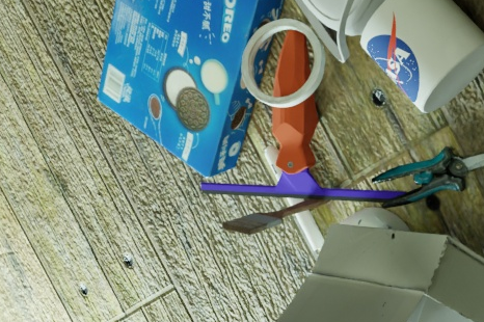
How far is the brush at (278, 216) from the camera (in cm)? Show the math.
Edges: (224, 229), (328, 201)
Actual size across the line of sight ≈ 11.7 cm
Size in the image = √((328 - 224)² + (229 - 201)²) = 108 px
Focal length ≈ 950 px
Distance = focal length × actual size / size in the image = 950 × 11.7 / 108 = 102.9 cm
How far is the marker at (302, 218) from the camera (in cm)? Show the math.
Edges: (267, 145), (319, 252)
Actual size across the line of sight ≈ 13.7 cm
Size in the image = √((319 - 267)² + (252 - 145)²) = 119 px
Distance = focal length × actual size / size in the image = 950 × 13.7 / 119 = 109.4 cm
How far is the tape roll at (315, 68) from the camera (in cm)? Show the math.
Edges: (283, 18), (283, 108)
Actual size across the line of sight ≈ 9.5 cm
Size in the image = 108 - 18 = 90 px
Distance = focal length × actual size / size in the image = 950 × 9.5 / 90 = 100.3 cm
